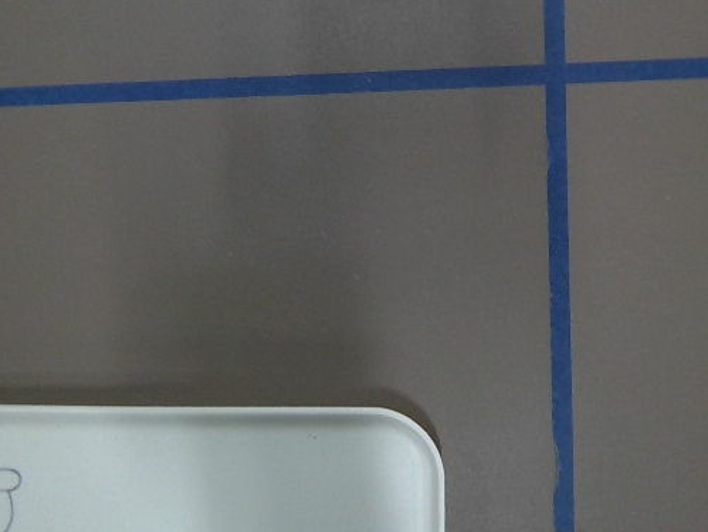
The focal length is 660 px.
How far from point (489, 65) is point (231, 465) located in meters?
0.239

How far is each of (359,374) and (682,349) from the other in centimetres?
16.0

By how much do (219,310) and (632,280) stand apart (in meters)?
0.207

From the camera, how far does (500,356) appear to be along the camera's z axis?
0.329 metres

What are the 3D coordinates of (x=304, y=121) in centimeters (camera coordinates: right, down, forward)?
(-2.5, -7.3, 33.3)

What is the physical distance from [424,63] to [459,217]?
7.8 centimetres

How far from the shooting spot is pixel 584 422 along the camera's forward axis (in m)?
0.326

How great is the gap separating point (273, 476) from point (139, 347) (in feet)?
0.312

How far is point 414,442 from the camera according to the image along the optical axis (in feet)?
1.080

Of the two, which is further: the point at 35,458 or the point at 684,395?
the point at 35,458

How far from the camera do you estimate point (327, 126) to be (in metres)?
0.332

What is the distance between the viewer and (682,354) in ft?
1.055

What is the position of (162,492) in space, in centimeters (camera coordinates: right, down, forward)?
(-9.8, 11.6, 34.2)

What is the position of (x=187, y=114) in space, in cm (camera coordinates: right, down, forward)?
(-8.5, -7.8, 33.8)

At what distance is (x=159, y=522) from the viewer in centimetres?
34.3

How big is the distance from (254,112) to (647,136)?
0.195m

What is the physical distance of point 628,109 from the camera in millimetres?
320

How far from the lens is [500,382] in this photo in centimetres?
32.9

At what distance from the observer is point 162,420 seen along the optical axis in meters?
0.340
